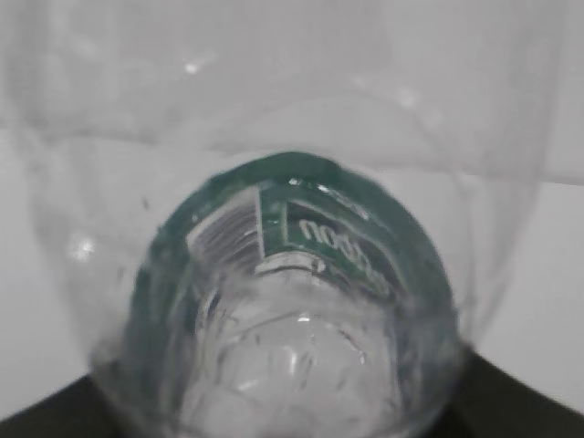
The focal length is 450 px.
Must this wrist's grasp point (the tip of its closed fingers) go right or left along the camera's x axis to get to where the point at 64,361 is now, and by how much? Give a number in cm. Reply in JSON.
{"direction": "left", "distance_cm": 14.7}

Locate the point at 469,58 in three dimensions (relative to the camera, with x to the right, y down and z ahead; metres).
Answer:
(0.166, -0.135, 0.426)

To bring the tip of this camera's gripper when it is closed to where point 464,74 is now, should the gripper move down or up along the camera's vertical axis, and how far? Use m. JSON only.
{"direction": "up", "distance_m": 0.149}

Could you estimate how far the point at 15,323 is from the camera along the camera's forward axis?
31.3 centimetres

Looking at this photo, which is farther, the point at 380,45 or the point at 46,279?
the point at 380,45

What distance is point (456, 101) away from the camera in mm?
453

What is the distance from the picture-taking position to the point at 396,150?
18.86 inches

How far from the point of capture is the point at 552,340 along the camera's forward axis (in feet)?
1.041

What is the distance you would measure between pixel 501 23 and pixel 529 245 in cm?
20.0

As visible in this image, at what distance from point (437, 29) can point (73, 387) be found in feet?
1.390

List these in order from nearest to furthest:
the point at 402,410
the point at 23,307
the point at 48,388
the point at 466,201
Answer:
1. the point at 402,410
2. the point at 48,388
3. the point at 23,307
4. the point at 466,201

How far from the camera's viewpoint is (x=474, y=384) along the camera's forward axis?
72 millimetres

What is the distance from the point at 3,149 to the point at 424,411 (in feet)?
1.802

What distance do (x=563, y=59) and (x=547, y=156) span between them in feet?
0.344

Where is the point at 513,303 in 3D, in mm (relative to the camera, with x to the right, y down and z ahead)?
(167, 78, 345)

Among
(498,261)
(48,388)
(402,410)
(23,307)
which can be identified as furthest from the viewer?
(498,261)

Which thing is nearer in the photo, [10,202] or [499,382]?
[499,382]

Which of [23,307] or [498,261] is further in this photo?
[498,261]

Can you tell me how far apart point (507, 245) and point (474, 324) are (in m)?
0.105

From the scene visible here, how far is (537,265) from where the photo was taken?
1.246 feet

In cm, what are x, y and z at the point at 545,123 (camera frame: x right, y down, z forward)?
(25.3, -7.9, 45.5)

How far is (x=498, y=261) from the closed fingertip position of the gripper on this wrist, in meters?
0.315

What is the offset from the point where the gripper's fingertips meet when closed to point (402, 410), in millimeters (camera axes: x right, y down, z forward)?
(24, 18, -26)

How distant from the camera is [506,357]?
1.001 ft

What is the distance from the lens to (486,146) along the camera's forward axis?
47.8 centimetres

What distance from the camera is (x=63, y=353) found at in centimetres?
29.6

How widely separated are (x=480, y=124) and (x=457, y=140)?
0.088ft
